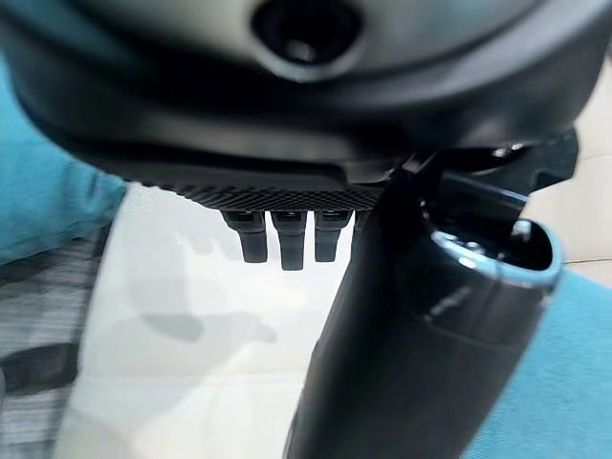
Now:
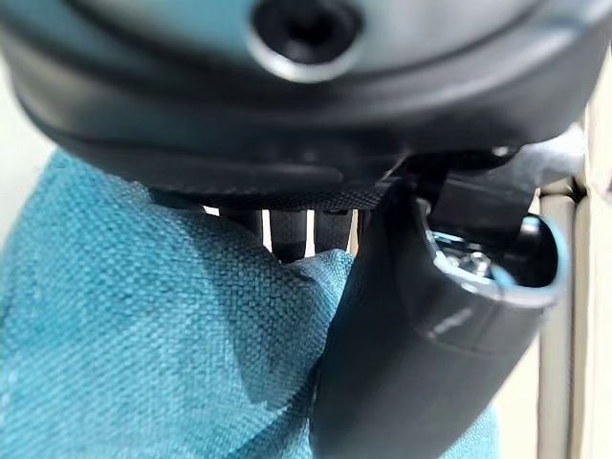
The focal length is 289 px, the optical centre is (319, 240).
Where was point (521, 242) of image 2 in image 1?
on the gripper
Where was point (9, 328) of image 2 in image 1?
out of view
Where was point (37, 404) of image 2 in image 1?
out of view
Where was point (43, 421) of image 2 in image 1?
out of view
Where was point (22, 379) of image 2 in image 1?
out of view
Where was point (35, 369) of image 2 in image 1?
out of view
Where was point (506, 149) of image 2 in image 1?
on the gripper
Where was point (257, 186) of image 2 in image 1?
on the gripper
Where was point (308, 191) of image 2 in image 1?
on the gripper
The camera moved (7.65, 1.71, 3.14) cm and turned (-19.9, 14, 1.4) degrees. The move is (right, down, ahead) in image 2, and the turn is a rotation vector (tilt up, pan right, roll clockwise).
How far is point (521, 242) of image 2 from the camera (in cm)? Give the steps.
In image 1: it moves with the camera, so can't triangulate
Estimated depth ~ 6.4 cm
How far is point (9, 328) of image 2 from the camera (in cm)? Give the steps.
In image 1: out of view, so can't triangulate
Estimated depth ~ 6.1 cm
